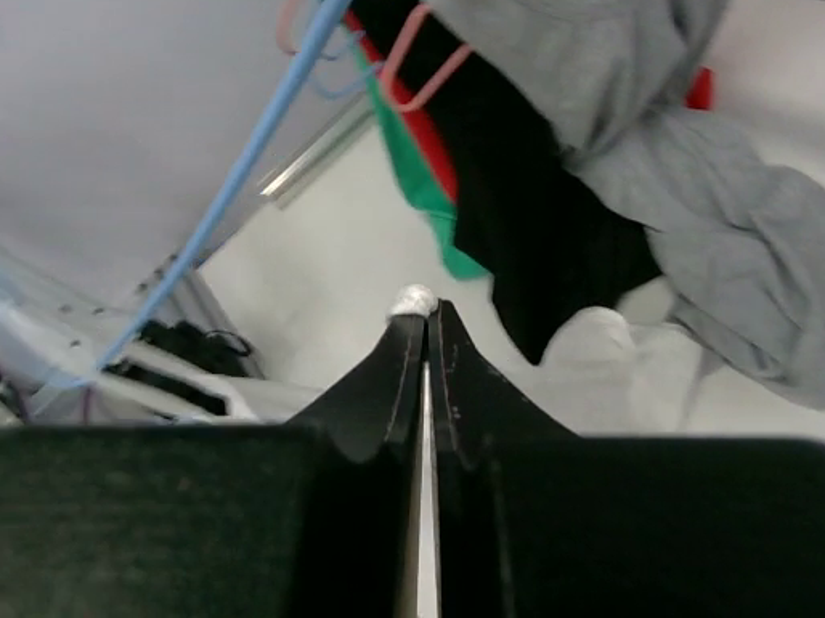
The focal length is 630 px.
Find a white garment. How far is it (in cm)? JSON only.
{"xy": [610, 376], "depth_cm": 51.1}
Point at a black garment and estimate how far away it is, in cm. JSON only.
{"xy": [564, 256], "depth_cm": 54.5}
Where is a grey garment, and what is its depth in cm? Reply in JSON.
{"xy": [788, 284], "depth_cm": 46.5}
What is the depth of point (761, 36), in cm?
66.8
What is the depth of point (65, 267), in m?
0.82
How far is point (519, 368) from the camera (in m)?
0.57
